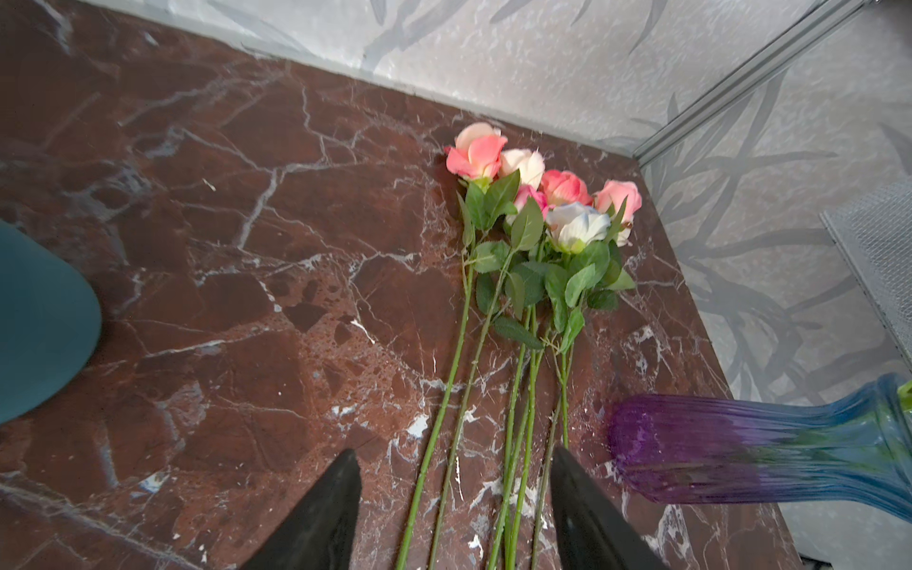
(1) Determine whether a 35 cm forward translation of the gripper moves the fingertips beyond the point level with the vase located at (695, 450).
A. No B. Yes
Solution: B.
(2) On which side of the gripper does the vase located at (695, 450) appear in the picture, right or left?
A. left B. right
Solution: B.
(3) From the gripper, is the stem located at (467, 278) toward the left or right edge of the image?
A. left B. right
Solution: B.
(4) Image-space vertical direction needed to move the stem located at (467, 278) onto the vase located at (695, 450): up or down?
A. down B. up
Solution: A.
